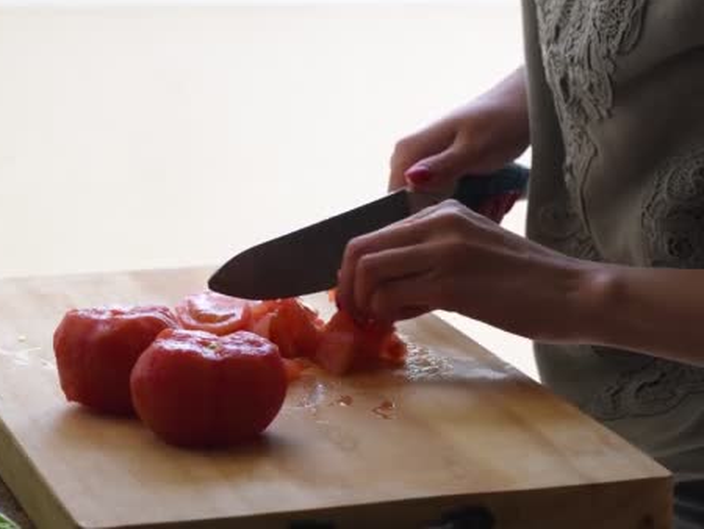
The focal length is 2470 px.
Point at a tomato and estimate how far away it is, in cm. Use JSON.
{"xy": [208, 387], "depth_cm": 147.0}
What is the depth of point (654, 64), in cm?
165.9
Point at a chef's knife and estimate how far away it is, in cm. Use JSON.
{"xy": [334, 233], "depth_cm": 171.0}
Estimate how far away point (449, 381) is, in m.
1.617
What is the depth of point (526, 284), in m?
1.577
